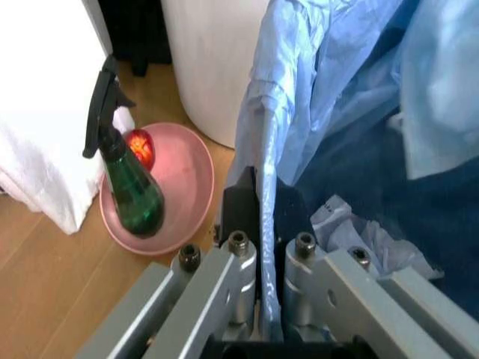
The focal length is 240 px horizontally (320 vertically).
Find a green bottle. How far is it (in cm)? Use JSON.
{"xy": [138, 198], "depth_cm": 40.4}
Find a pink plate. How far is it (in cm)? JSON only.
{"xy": [182, 170], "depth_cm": 52.8}
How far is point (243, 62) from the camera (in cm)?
41.6
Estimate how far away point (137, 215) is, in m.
0.42
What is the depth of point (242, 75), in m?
0.43
